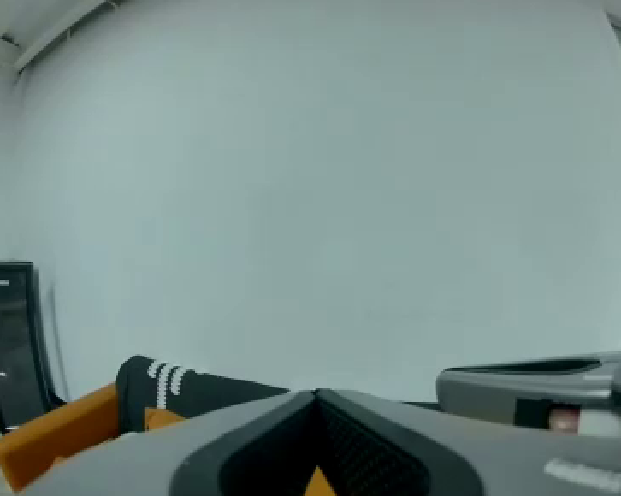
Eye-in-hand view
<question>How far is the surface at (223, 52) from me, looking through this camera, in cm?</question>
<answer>Around 92 cm.</answer>
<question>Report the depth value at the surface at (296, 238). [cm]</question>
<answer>The surface at (296, 238) sits about 84 cm away.</answer>
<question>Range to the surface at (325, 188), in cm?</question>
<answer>Estimated at 83 cm.</answer>
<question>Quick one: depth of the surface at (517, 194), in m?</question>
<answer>The depth is 0.71 m.</answer>
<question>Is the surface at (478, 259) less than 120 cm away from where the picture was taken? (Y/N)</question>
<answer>Y</answer>
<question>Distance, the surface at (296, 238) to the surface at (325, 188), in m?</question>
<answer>Best guess: 0.19 m.</answer>
